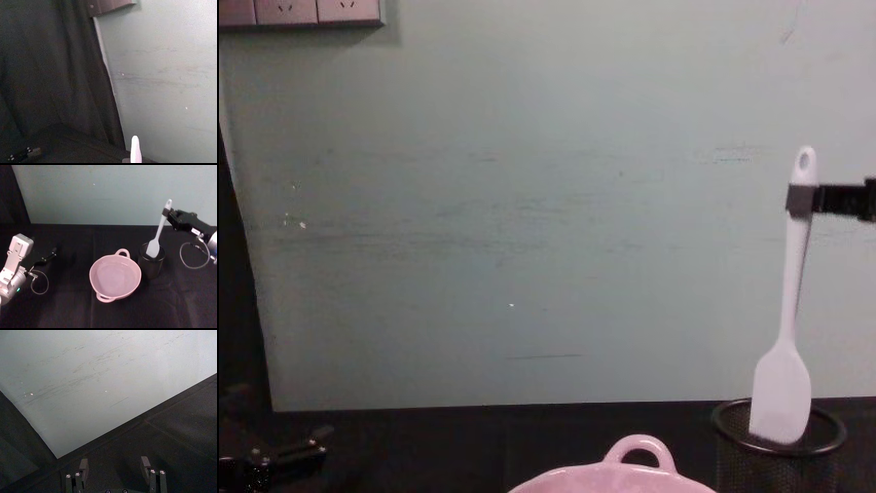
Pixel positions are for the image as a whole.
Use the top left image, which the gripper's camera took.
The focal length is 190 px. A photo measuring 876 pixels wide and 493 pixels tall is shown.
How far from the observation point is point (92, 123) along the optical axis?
1025 mm

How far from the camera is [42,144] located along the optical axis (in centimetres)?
77.3

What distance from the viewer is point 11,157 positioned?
486 mm

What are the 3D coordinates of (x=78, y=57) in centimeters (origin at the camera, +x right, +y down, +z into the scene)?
(-14.2, -11.5, 92.1)

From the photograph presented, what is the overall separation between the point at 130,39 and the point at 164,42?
0.560ft

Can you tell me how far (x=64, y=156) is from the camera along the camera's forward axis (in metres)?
0.667

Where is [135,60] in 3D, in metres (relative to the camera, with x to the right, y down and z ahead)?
(0.121, -0.094, 0.846)

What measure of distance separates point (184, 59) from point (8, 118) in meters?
0.769

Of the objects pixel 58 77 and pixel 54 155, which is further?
pixel 58 77

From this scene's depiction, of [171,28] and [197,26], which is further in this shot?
[171,28]

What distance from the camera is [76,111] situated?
3.211 feet

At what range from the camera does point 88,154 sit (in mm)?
646

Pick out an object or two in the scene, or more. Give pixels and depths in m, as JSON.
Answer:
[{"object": "spoon", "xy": [134, 157], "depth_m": 0.140}]

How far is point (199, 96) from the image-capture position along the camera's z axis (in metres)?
0.675

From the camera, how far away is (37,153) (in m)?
0.531

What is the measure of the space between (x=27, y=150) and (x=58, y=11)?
608 mm

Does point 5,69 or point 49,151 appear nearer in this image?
point 49,151

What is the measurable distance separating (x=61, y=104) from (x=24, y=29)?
0.377m
